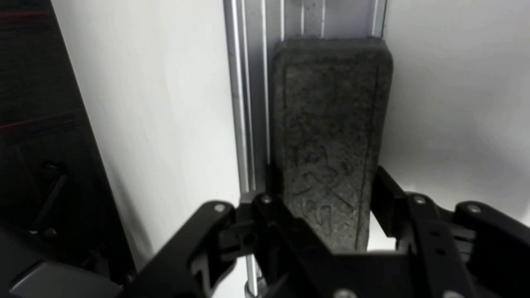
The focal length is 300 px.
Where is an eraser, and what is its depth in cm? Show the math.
Location: (333, 104)
Edges: (272, 135), (379, 148)
Size in pixels = √((379 − 272)² + (148 − 135)²) = 108 px
Actual size ≈ 4.8 cm
Distance = focal length × actual size / size in pixels = 300 × 4.8 / 108 = 13.3 cm
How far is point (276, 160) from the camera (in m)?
0.14
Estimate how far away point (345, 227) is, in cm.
15.5
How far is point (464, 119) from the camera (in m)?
0.14
